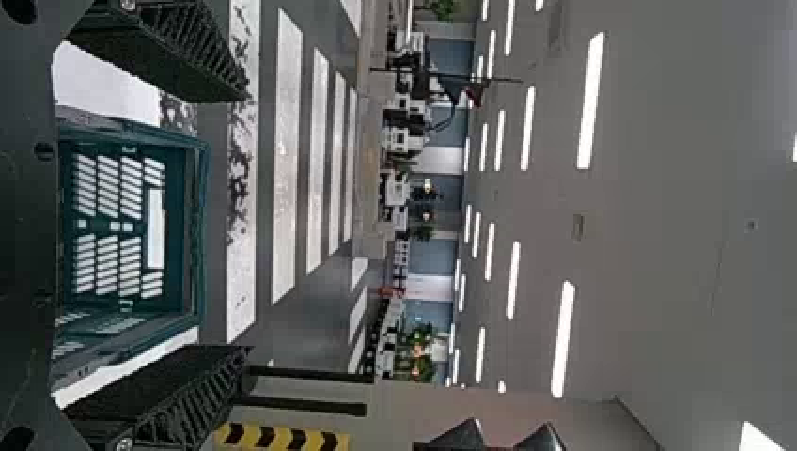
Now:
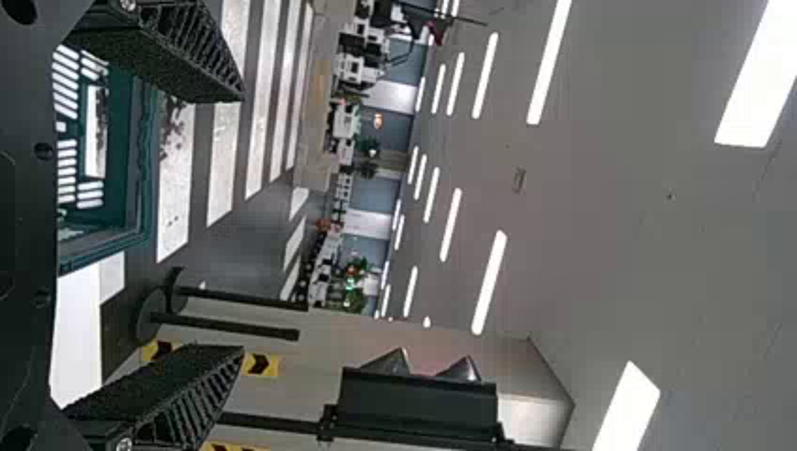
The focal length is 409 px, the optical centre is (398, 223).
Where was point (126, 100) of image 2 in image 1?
[180, 193]
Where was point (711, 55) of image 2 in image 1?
[766, 73]
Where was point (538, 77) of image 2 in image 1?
[582, 122]
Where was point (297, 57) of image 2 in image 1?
[346, 136]
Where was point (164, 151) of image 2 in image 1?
[230, 236]
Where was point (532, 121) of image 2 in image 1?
[583, 165]
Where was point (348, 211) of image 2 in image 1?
[408, 276]
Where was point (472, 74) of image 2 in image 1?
[515, 128]
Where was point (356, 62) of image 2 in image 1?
[401, 134]
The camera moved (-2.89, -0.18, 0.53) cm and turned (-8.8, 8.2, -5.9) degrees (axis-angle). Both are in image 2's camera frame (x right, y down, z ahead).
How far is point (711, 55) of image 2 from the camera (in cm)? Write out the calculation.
Same point in image 1: (766, 73)
Lens distortion: small
Corrected for the turn = (766, 73) rotated by (8.8, -8.2, 5.9) degrees = (704, 54)
Shift in x = 704 − 711 = -7 px, too small to triangulate
Depth by eye ≈ 201.8 cm
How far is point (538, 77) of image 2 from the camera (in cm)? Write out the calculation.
Same point in image 1: (582, 122)
Lens distortion: small
Corrected for the turn = (582, 122) rotated by (8.8, -8.2, 5.9) degrees = (534, 77)
Shift in x = 534 − 538 = -4 px, too small to triangulate
Depth by eye ≈ 415.6 cm
